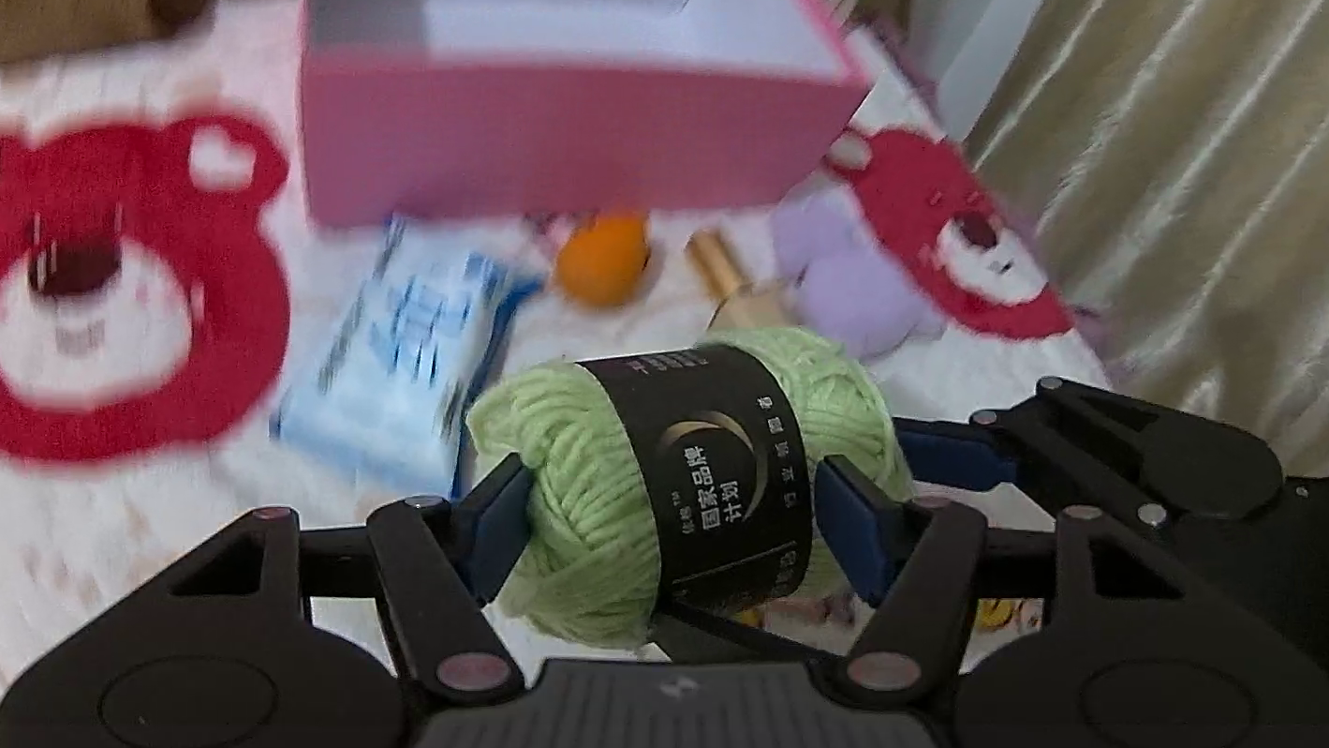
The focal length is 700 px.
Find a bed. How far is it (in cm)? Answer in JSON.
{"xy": [106, 571], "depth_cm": 20.3}
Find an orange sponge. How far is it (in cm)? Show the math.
Position in the image: (606, 261)
Edge pixels: (554, 261), (648, 261)
Span in pixels = 648 − 554 = 94 px
Actual span ≈ 4.5 cm
Distance from the camera = focal length × actual span / span in pixels = 700 × 4.5 / 94 = 33.5 cm
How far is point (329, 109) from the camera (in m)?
0.260
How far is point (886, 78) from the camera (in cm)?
56.0
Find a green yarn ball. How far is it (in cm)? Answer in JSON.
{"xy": [694, 477], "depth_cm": 13.8}
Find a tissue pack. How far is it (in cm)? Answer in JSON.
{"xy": [406, 366], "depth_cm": 27.8}
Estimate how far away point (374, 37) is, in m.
0.390
